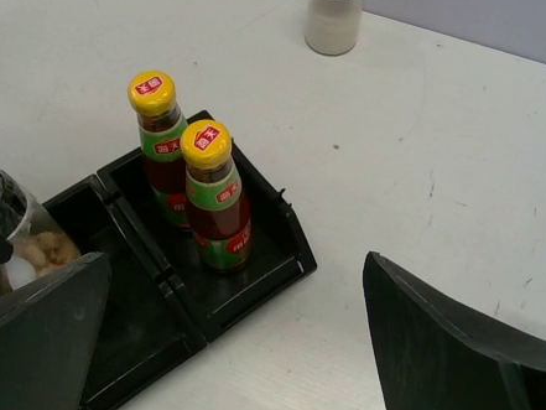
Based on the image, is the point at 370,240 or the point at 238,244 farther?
the point at 370,240

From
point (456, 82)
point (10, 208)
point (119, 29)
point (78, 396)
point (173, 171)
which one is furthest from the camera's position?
point (119, 29)

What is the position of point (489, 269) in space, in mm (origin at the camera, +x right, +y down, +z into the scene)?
(211, 63, 478)

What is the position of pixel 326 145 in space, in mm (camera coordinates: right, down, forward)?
(59, -66, 545)

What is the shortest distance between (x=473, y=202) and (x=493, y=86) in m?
0.167

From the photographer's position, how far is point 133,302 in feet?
1.497

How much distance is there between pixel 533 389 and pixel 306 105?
1.733ft

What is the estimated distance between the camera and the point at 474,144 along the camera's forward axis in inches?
21.54

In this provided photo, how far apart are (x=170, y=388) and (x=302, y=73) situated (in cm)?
38.6

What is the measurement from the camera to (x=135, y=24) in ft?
2.073

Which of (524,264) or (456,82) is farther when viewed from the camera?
(456,82)

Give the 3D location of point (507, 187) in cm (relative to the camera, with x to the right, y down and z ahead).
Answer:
(24.8, -1.8, 52.2)

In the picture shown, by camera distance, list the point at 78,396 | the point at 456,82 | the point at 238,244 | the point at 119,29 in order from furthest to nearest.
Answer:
1. the point at 119,29
2. the point at 456,82
3. the point at 238,244
4. the point at 78,396

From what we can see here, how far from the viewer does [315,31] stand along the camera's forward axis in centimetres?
58.7

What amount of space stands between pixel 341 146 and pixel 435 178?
106 mm

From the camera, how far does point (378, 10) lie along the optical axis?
63.7 centimetres

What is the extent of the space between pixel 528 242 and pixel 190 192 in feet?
1.141

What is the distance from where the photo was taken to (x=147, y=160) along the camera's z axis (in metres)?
0.388

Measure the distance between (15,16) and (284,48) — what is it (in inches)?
14.44

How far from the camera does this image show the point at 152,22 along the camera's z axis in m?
0.633

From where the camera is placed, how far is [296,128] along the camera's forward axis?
556 mm

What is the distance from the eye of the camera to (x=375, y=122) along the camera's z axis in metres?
0.560

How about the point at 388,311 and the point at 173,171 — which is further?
the point at 173,171
